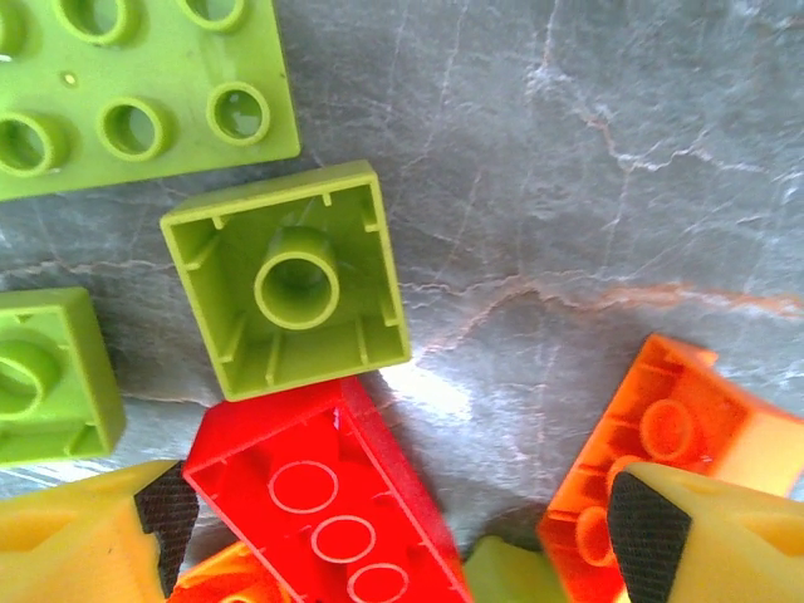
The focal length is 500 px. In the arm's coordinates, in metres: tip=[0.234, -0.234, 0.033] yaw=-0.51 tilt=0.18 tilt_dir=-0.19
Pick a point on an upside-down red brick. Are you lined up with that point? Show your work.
Upside-down red brick: at (315, 504)
Spot straight below the gripper: (400, 479)
Offset right in the image ≈ -0.017 m
Offset up in the image ≈ -0.001 m
Image right, in the arm's axes = (cos(yaw), sin(yaw)) = (cos(-0.51), sin(-0.51)) = (0.873, -0.488)
Image up, in the arm's axes = (-sin(yaw), cos(yaw)) = (0.488, 0.873)
Move = offset right × image right + offset up × image up = -0.017 × (0.873, -0.488) + (-0.001) × (0.488, 0.873) = (-0.015, 0.007) m
New position = tip + move = (0.234, -0.234) + (-0.015, 0.007) = (0.219, -0.227) m
Length of the move = √((-0.015)² + 0.007²) = 0.017 m
Lined up (within 0.02 m)? 0.017 < 0.02, so yes
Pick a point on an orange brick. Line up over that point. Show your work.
Orange brick: at (653, 434)
Spot straight below the gripper: (400, 479)
Offset right in the image ≈ 0.057 m
Offset up in the image ≈ -0.001 m
Image right, in the arm's axes = (cos(yaw), sin(yaw)) = (cos(-0.51), sin(-0.51)) = (0.873, -0.488)
Image up, in the arm's axes = (-sin(yaw), cos(yaw)) = (0.488, 0.873)
Move = offset right × image right + offset up × image up = 0.057 × (0.873, -0.488) + (-0.001) × (0.488, 0.873) = (0.049, -0.029) m
New position = tip + move = (0.234, -0.234) + (0.049, -0.029) = (0.283, -0.263) m
Length of the move = √(0.049² + (-0.029)²) = 0.057 m
Lined up already (within 0.02 m)? 0.057 ≥ 0.02, so no
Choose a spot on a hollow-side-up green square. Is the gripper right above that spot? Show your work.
Hollow-side-up green square: at (287, 295)
Spot straight below the gripper: (400, 479)
Offset right in the image ≈ -0.019 m
Offset up in the image ≈ 0.035 m
Image right, in the arm's axes = (cos(yaw), sin(yaw)) = (cos(-0.51), sin(-0.51)) = (0.873, -0.488)
Image up, in the arm's axes = (-sin(yaw), cos(yaw)) = (0.488, 0.873)
Move = offset right × image right + offset up × image up = -0.019 × (0.873, -0.488) + 0.035 × (0.488, 0.873) = (0.000, 0.040) m
New position = tip + move = (0.234, -0.234) + (0.000, 0.040) = (0.234, -0.194) m
Length of the move = √(0.000² + 0.040²) = 0.040 m
Lined up (within 0.02 m)? 0.040 ≥ 0.02, so no
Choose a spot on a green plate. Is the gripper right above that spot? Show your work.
Green plate: at (140, 88)
Spot straight below the gripper: (400, 479)
Offset right in the image ≈ -0.037 m
Offset up in the image ≈ 0.070 m
Image right, in the arm's axes = (cos(yaw), sin(yaw)) = (cos(-0.51), sin(-0.51)) = (0.873, -0.488)
Image up, in the arm's axes = (-sin(yaw), cos(yaw)) = (0.488, 0.873)
Move = offset right × image right + offset up × image up = -0.037 × (0.873, -0.488) + 0.070 × (0.488, 0.873) = (0.002, 0.079) m
New position = tip + move = (0.234, -0.234) + (0.002, 0.079) = (0.236, -0.155) m
Length of the move = √(0.002² + 0.079²) = 0.079 m
Lined up (within 0.02 m)? 0.079 ≥ 0.02, so no
